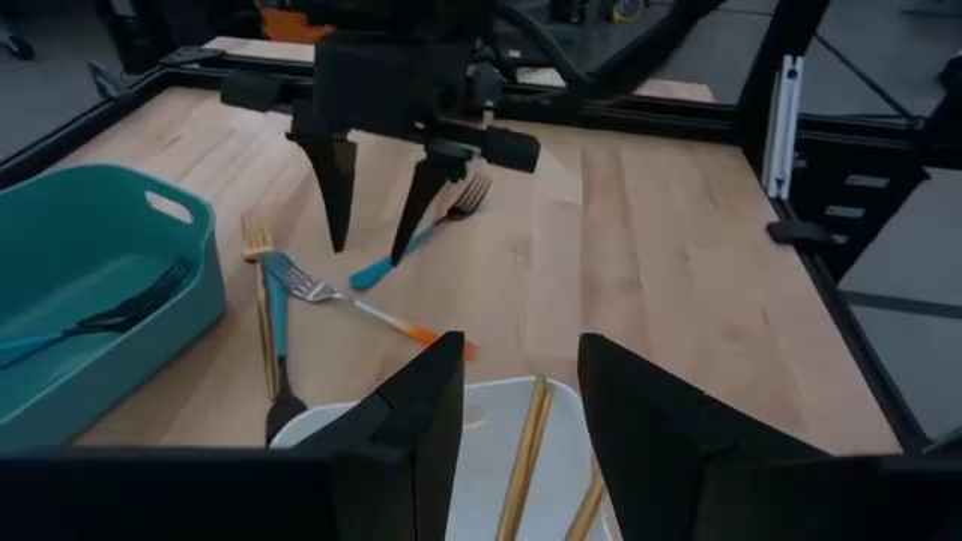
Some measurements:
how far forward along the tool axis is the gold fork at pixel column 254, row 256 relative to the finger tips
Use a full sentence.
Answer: In the pointing direction, the distance still to close between the jaws and the gold fork at pixel column 254, row 256 is 28.0 cm.
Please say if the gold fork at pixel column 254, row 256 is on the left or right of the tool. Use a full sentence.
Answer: To center on the gold fork at pixel column 254, row 256, the arm must translate left.
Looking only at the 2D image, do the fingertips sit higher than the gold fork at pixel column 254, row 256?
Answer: No.
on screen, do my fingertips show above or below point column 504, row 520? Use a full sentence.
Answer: The fingertips appear above point column 504, row 520 in the picture.
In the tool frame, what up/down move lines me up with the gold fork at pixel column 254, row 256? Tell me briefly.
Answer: Move 6.5 cm down.
